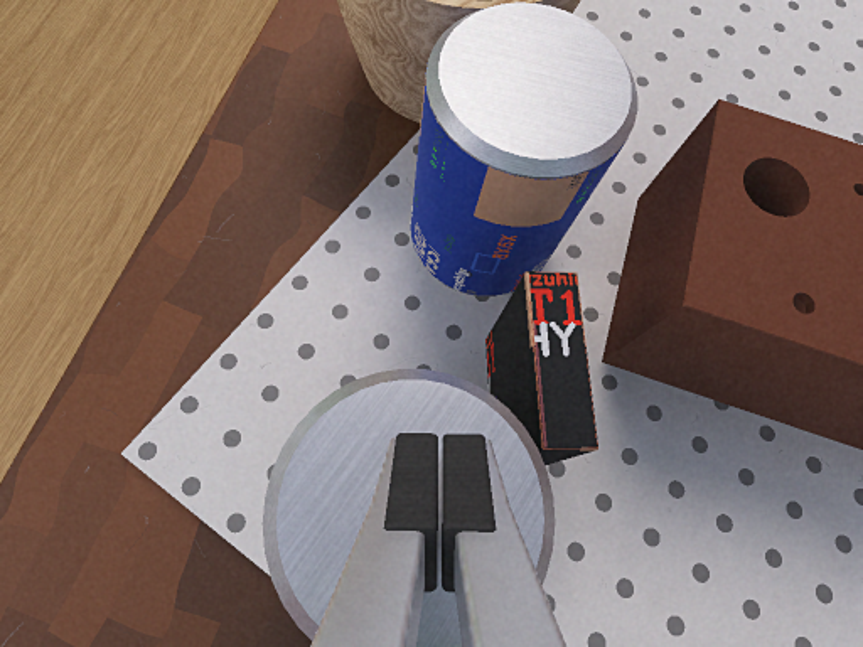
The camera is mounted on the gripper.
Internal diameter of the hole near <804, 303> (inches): 0.3
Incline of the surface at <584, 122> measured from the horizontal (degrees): 0
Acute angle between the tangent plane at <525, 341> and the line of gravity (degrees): 1
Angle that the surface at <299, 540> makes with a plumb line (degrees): 90
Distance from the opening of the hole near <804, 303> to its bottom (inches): 0.2
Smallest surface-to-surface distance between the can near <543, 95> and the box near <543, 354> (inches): 0.8
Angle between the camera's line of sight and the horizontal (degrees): 70
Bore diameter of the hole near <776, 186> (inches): 1.1
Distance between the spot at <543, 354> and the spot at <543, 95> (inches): 3.4
